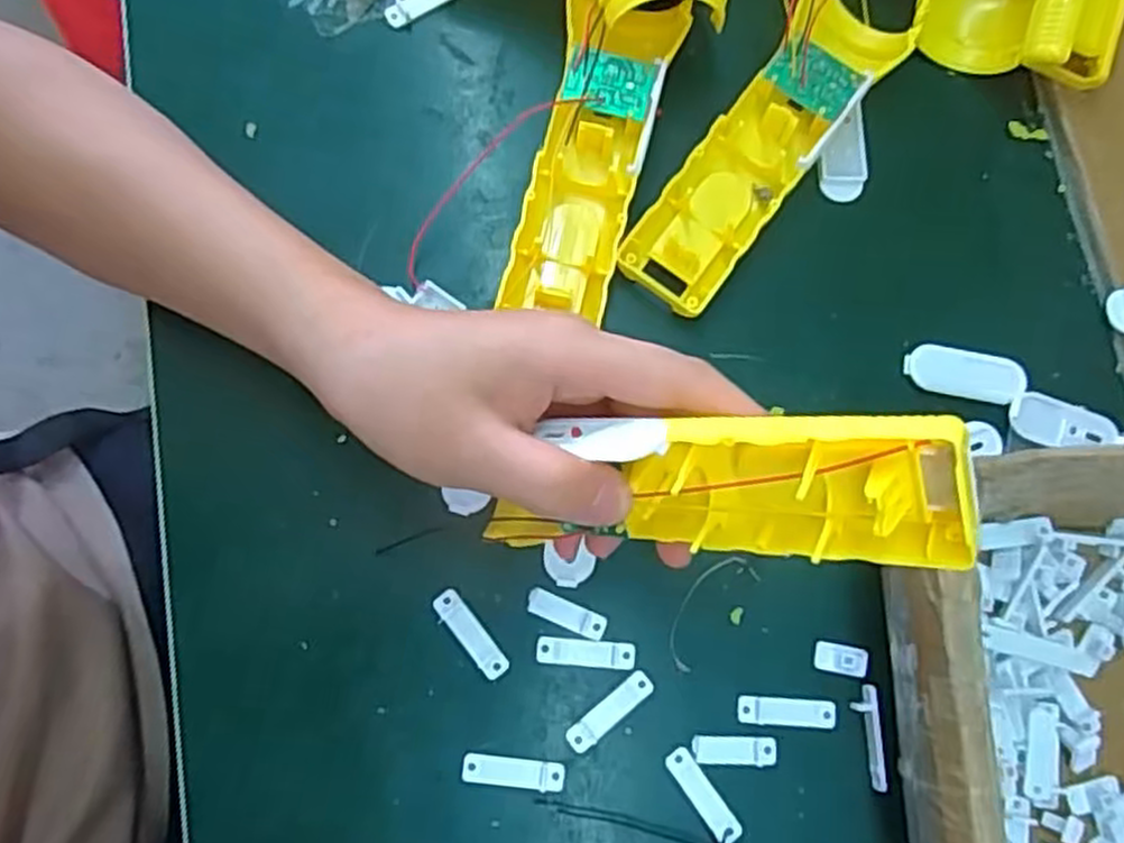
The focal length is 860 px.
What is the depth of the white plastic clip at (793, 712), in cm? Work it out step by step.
Opposite edges: (736, 710), (837, 717)
Real size ≈ 3.8 cm
Size in the image = sqrt((837 - 736)^2 + (717 - 710)^2) = 101 px
Distance from the camera = focal length * real size / size in the image = 860 * 3.8 / 101 = 32.4 cm
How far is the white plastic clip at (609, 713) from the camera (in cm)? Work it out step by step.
Opposite edges: (570, 747), (648, 678)
Real size ≈ 3.9 cm
Size in the image = sqrt((648 - 570)^2 + (747 - 678)^2) = 104 px
Distance from the camera = focal length * real size / size in the image = 860 * 3.9 / 104 = 32.2 cm
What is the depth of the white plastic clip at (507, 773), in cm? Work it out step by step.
Opposite edges: (461, 767), (565, 780)
Real size ≈ 3.8 cm
Size in the image = sqrt((565 - 461)^2 + (780 - 767)^2) = 105 px
Distance from the camera = focal length * real size / size in the image = 860 * 3.8 / 105 = 31.1 cm
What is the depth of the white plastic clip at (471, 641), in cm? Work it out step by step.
Opposite edges: (438, 594), (502, 677)
Real size ≈ 3.9 cm
Size in the image = sqrt((502 - 438)^2 + (677 - 594)^2) = 105 px
Distance from the camera = focal length * real size / size in the image = 860 * 3.9 / 105 = 31.9 cm
